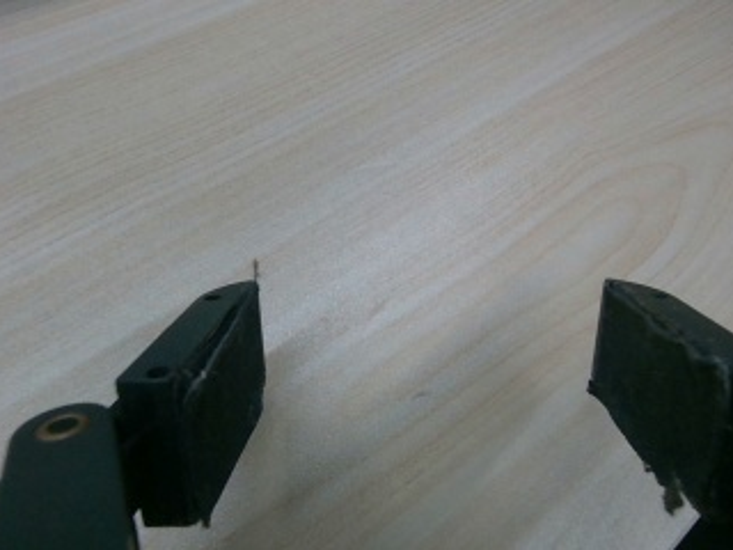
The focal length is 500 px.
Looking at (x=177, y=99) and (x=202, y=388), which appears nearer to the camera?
(x=202, y=388)

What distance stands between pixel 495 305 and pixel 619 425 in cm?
4.4

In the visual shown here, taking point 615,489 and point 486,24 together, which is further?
point 486,24

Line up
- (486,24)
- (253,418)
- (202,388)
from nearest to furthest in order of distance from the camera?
(202,388) → (253,418) → (486,24)

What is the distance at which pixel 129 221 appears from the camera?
0.420 feet

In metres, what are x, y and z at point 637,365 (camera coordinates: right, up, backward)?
(0.046, -0.015, -0.081)

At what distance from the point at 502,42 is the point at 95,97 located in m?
0.129

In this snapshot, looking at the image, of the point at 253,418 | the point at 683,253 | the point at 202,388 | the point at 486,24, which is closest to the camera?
the point at 202,388

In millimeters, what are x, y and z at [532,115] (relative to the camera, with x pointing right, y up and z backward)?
(52, 50, -153)

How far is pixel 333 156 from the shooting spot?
141mm

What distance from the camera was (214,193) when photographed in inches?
5.24

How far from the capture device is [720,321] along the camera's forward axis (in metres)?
0.127

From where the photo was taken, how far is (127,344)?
115mm

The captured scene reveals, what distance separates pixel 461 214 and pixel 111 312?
9.1 centimetres

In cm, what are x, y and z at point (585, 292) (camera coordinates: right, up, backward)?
(5.8, -0.5, -12.8)

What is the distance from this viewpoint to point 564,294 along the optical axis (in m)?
0.128

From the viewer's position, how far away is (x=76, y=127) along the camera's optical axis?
0.139m

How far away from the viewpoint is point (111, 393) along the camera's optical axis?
0.110m

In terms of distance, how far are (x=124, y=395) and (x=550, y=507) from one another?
3.50 inches

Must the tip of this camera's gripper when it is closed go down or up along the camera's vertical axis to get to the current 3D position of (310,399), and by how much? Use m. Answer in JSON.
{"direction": "down", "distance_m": 0.020}

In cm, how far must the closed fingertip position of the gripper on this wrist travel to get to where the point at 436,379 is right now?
1.7

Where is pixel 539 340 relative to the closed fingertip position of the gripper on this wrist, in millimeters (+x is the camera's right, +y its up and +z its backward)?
(28, -9, -9)

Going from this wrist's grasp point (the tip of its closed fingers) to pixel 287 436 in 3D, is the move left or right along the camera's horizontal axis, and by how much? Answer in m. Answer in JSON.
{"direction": "left", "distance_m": 0.032}

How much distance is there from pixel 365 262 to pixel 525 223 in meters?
0.047

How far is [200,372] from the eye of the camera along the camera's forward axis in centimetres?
6.8

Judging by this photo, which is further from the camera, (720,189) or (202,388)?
(720,189)
